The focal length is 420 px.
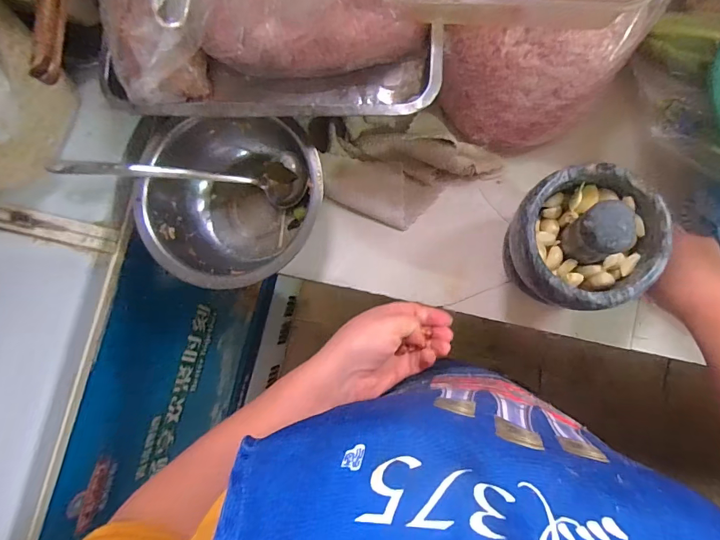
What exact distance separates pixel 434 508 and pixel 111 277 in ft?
1.793

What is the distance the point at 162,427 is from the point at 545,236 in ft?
2.428

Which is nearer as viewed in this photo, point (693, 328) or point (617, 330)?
point (693, 328)

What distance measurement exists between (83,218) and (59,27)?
0.775 feet

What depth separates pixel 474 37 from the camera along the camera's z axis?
0.441m

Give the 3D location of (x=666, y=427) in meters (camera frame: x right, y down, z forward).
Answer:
(0.826, 0.424, 1.053)

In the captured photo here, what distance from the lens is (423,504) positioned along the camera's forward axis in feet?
0.611

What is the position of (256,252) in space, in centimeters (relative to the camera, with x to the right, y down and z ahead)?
(-13.6, -2.4, 58.9)

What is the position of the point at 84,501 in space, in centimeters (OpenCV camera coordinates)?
(-39.1, 33.3, 65.5)

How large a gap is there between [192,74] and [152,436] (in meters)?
0.617

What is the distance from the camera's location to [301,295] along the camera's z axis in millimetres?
1376

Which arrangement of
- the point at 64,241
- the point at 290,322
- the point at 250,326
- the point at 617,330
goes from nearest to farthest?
1. the point at 617,330
2. the point at 64,241
3. the point at 250,326
4. the point at 290,322

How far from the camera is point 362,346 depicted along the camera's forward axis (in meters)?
0.375

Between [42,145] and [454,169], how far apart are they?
480 mm

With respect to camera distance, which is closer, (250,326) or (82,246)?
(82,246)

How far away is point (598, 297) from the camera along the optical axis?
36.5 centimetres

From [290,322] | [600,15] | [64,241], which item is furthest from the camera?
[290,322]

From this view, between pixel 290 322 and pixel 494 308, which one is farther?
pixel 290 322

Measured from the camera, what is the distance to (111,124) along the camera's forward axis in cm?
58.3

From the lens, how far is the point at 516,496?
0.638 ft

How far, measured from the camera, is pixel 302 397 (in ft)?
1.195

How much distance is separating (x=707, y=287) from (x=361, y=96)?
410 mm

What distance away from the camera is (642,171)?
49.5cm
